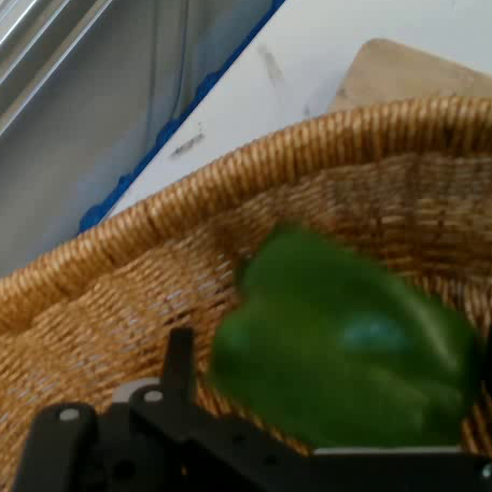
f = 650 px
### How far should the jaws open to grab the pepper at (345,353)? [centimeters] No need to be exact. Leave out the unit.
7

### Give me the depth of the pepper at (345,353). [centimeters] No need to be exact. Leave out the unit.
19

